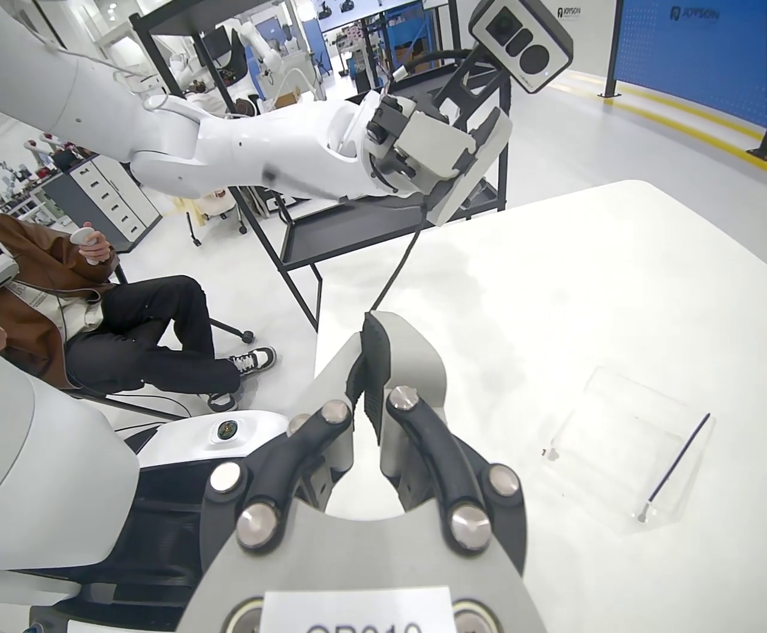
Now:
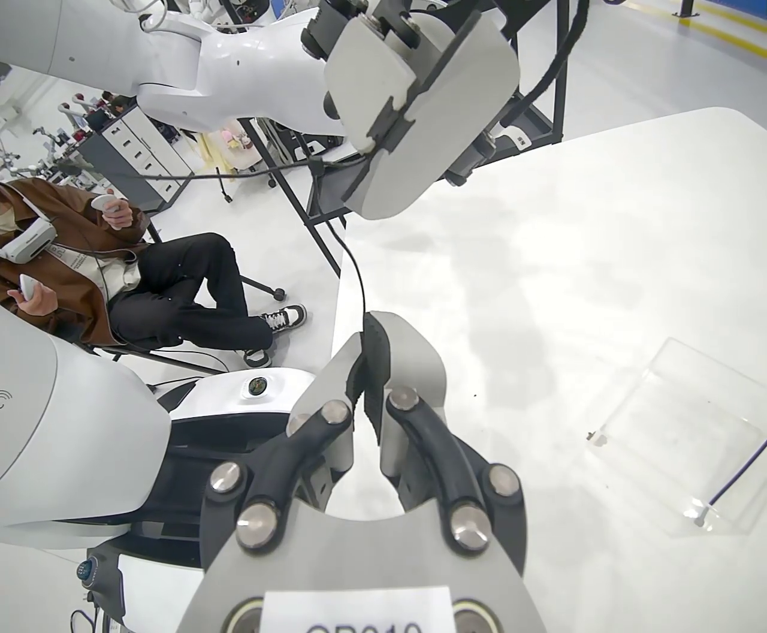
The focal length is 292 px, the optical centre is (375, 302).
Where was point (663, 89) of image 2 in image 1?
[594, 160]
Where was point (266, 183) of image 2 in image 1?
[237, 229]
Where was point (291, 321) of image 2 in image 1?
[260, 363]
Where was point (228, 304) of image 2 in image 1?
[196, 346]
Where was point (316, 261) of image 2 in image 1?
[286, 305]
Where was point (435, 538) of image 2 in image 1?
on the gripper
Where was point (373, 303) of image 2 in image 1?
hidden
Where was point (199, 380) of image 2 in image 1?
[161, 426]
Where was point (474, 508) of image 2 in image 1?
on the gripper
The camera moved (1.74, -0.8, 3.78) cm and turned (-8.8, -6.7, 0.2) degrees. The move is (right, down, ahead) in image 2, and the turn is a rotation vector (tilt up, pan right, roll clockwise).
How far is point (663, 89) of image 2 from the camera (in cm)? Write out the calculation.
In image 1: (594, 160)
Lens distortion: too large to triangulate
Depth by eye ≈ 112.9 cm
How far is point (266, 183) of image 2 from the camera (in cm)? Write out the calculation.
In image 1: (237, 229)
Lens distortion: small
Corrected for the turn = (237, 229) rotated by (8.8, 6.7, -0.2) degrees = (271, 184)
Parallax in x = 271 − 266 = 5 px, too small to triangulate
Depth by eye ≈ 195.2 cm
